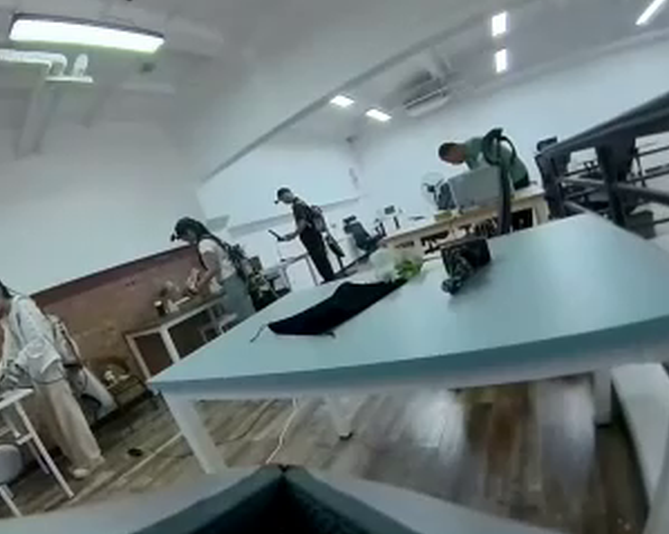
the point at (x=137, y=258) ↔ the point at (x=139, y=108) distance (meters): 1.80
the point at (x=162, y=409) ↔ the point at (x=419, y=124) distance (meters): 5.93
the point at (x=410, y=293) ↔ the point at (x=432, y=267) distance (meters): 0.24
